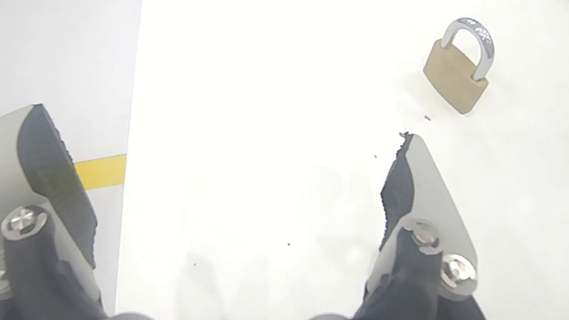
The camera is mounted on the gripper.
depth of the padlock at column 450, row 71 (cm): 23.6
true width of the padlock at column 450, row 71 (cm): 4.3
